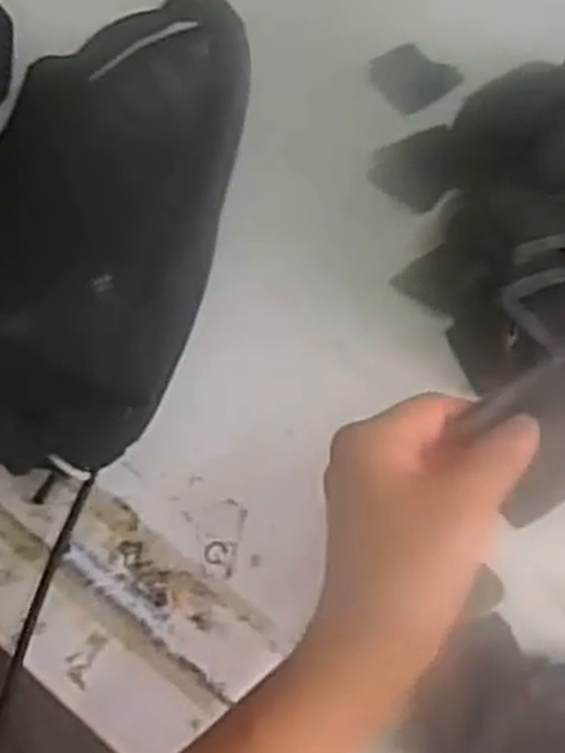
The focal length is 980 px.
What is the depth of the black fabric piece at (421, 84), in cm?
64.2
